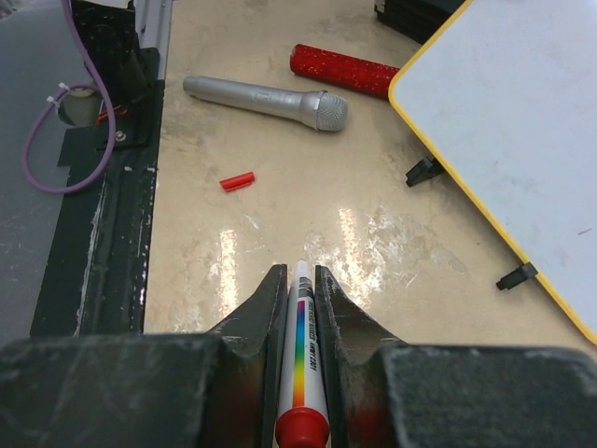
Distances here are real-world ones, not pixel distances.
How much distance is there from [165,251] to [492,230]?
36.4 cm

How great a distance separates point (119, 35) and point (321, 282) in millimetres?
441

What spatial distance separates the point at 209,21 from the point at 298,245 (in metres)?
0.445

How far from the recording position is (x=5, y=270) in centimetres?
39.8

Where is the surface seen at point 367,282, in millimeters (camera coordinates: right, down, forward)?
(64, 55, 381)

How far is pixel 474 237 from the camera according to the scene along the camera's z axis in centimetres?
39.9

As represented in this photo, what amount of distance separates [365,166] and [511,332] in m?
0.239

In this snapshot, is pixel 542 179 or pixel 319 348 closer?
pixel 319 348

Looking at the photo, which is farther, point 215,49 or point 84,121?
point 215,49

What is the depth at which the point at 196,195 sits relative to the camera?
443 millimetres

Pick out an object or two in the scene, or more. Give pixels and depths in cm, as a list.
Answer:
- marker (300,345): 9.9 cm

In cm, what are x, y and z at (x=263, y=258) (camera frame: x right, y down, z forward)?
(-4.6, 3.1, 40.0)

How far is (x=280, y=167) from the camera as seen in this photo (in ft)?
1.502

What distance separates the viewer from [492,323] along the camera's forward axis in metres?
0.355

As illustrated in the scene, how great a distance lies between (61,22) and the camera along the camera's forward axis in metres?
0.616

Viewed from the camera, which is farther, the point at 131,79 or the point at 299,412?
the point at 131,79

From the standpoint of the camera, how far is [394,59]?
0.545 meters

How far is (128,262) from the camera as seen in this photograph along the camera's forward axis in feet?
1.316
